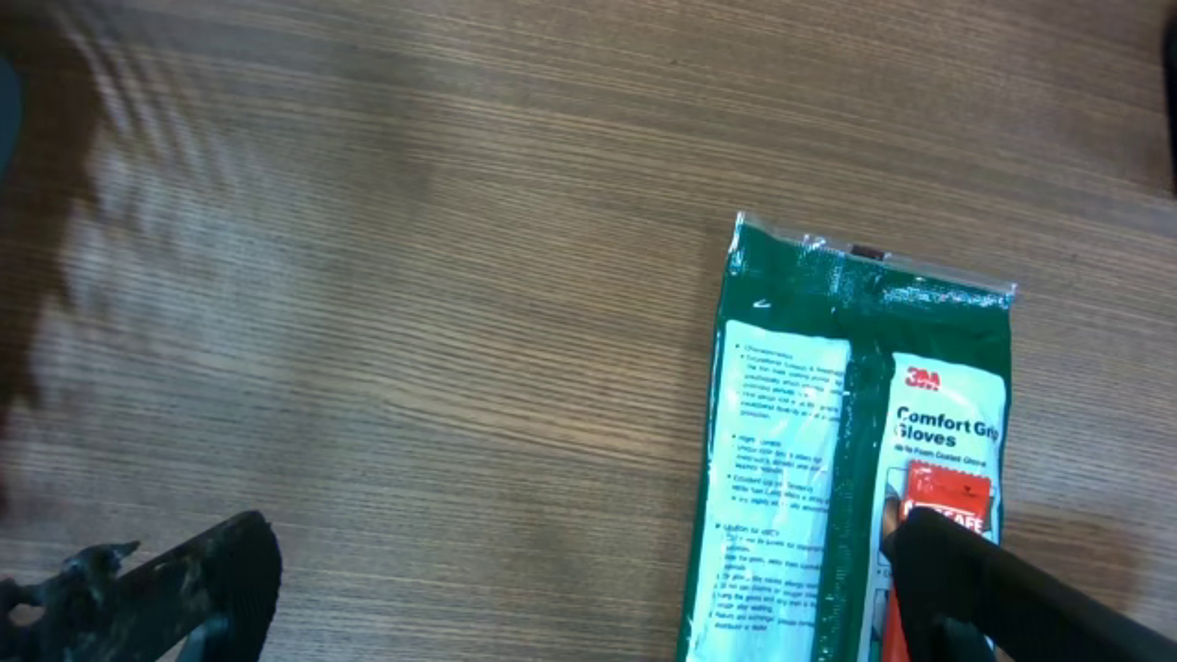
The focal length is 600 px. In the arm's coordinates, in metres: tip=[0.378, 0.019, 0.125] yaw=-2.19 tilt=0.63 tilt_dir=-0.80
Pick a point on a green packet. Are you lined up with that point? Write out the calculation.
Green packet: pixel (859, 368)
Spot straight below the gripper: (541, 478)
Offset right in the image ≈ 0.126 m
Offset up in the image ≈ 0.044 m
Image right, in the arm's axes = (cos(yaw), sin(yaw)) = (cos(-2.19), sin(-2.19)) = (-0.580, -0.814)
Image up, in the arm's axes = (-sin(yaw), cos(yaw)) = (0.814, -0.580)
Move = offset right × image right + offset up × image up = 0.126 × (-0.580, -0.814) + 0.044 × (0.814, -0.580) = (-0.037, -0.128) m
Goal = tip + move = (0.378, 0.019) + (-0.037, -0.128) = (0.341, -0.109) m
Distance to move = √((-0.037)² + (-0.128)²) = 0.133 m
Lined up (within 0.02 m)? 0.133 ≥ 0.02, so no
